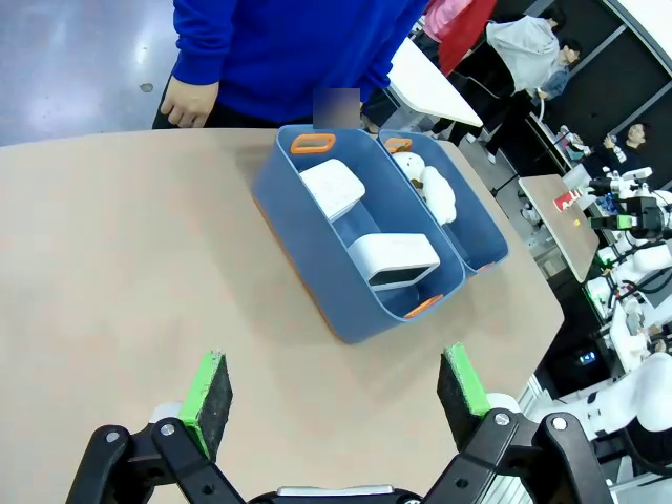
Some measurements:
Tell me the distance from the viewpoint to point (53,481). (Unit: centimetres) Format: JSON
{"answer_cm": 20.6}
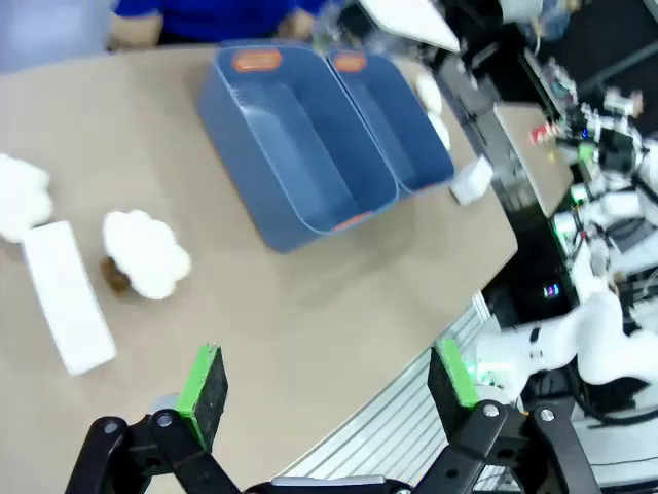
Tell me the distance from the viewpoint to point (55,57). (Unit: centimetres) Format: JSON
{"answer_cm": 108.2}
